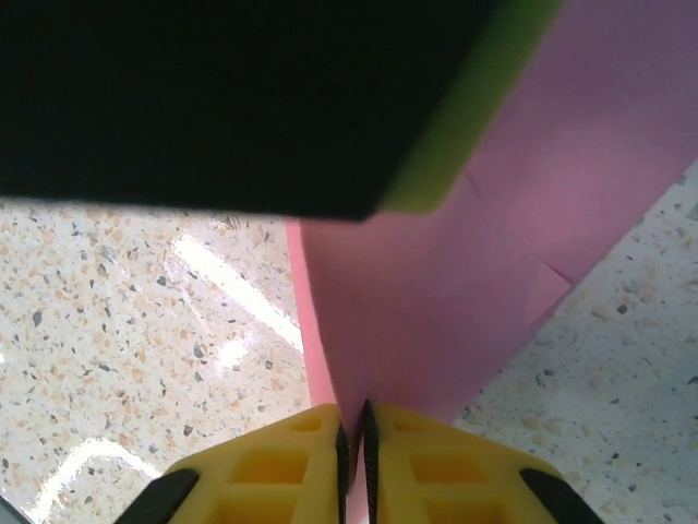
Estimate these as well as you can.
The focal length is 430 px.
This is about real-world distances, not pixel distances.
straight-line distance the spot at (546, 348) to the spot at (320, 392) = 5.8 cm
the spot at (70, 210) camera depth = 13.0 cm
farther target (the spot at (542, 391), the spot at (142, 415)) = The spot at (142, 415)
the spot at (546, 348) z-depth = 10.3 cm
the spot at (537, 250) distance from viewpoint = 10.0 cm
estimated depth of the spot at (228, 426) = 12.4 cm
depth of the spot at (320, 392) = 11.4 cm
